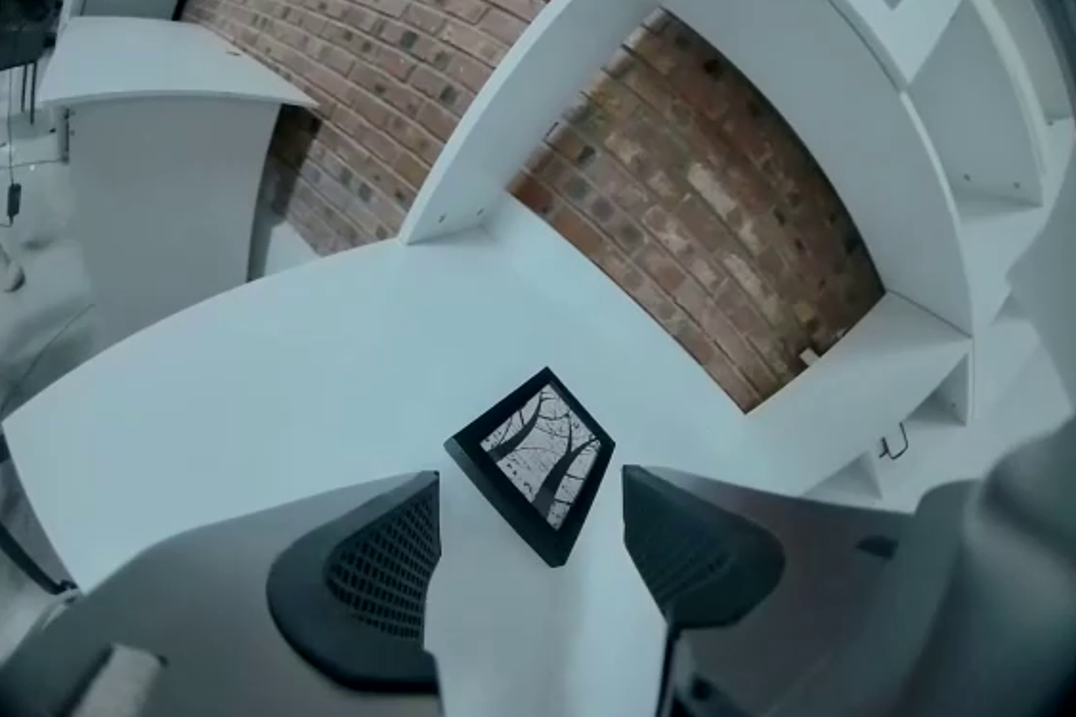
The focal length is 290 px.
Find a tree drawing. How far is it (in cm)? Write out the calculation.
Pixel: (543, 448)
Edge pixels: (513, 413), (579, 488)
Apparent size = sqrt((579 - 513)^2 + (488 - 413)^2) = 100 px
True size ≈ 8.3 cm
Depth = focal length * true size / apparent size = 290 * 8.3 / 100 = 24.1 cm
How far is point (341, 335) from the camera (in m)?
0.191
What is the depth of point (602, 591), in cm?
17.0
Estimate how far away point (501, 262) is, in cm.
46.0
